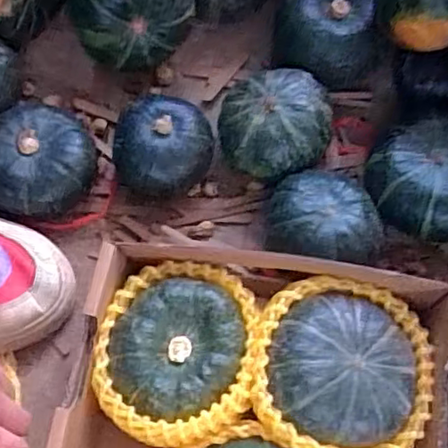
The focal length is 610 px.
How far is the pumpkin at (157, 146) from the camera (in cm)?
45.1
